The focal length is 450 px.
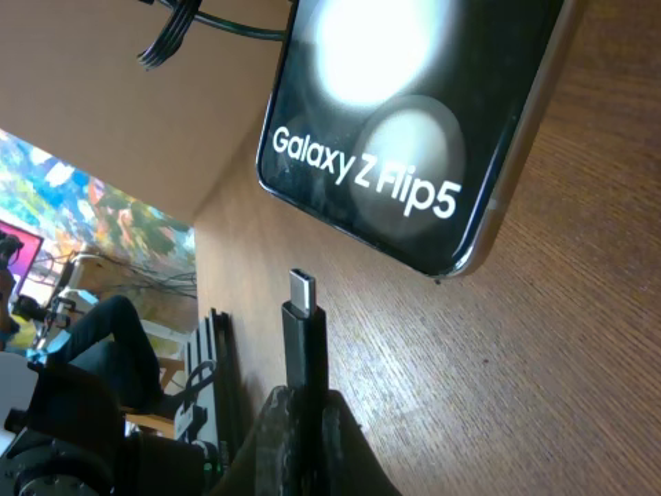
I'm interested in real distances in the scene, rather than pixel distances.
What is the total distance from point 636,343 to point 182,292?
2211 millimetres

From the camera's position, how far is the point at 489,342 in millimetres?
229

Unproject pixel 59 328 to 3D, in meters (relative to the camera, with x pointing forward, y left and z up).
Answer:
(1.705, 1.061, -0.316)

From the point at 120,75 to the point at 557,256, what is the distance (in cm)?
65.6

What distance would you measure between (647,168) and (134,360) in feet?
5.213

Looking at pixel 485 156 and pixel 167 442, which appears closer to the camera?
pixel 485 156

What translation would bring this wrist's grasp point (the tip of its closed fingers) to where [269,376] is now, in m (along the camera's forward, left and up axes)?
(0.279, 0.048, -0.073)

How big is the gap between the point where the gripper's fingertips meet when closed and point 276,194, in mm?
56

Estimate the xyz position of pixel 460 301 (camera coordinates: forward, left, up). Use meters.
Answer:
(0.255, -0.073, -0.030)

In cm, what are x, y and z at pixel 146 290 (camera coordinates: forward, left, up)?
(213.5, 89.3, -20.4)

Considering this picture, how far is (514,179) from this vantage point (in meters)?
0.078

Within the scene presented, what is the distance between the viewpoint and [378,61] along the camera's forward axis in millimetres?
95

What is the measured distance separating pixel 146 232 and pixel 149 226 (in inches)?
1.23

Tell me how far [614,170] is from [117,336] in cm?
164.1

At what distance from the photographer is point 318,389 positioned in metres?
0.090

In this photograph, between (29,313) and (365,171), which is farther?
(29,313)

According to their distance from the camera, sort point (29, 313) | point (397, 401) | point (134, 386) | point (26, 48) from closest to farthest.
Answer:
1. point (397, 401)
2. point (26, 48)
3. point (134, 386)
4. point (29, 313)

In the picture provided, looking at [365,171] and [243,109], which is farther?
[243,109]

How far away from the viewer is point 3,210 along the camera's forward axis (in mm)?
1851

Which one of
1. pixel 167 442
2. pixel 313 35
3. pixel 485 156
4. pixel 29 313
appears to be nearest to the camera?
pixel 485 156

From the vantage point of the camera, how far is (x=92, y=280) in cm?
203.0

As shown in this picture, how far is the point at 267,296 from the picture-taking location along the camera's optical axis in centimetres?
43.7

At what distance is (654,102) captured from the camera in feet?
0.713

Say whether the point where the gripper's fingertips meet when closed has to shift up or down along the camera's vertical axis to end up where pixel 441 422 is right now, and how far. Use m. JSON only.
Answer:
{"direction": "down", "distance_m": 0.055}

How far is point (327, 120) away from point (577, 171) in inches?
7.12

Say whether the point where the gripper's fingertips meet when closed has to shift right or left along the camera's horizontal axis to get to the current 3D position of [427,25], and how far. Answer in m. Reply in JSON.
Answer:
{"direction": "right", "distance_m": 0.022}

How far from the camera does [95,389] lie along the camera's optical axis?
0.956 ft
